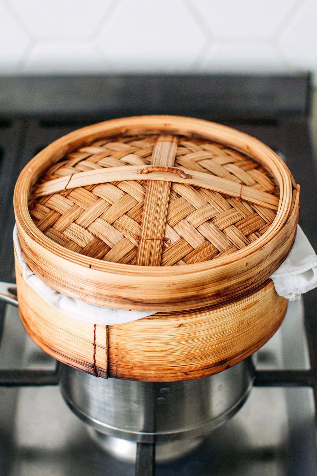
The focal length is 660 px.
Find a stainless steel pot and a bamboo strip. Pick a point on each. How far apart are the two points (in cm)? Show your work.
Stainless steel pot: at (157, 403), depth ≈ 58.6 cm
Bamboo strip: at (157, 176), depth ≈ 58.6 cm
Offset across the image ≈ 20.2 cm
Depth offset = 58.6 - 58.6 = 0.0 cm
Distance = sqrt(offset across the image^2 + depth offset^2) = sqrt(20.2^2 + 0.0^2) = 20.2 cm
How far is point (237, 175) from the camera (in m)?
0.619
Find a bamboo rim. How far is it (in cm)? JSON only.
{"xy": [148, 127], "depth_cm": 68.5}
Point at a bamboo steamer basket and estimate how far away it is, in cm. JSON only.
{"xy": [156, 244], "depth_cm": 54.2}
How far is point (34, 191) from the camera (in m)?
0.617
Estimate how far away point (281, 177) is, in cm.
61.3
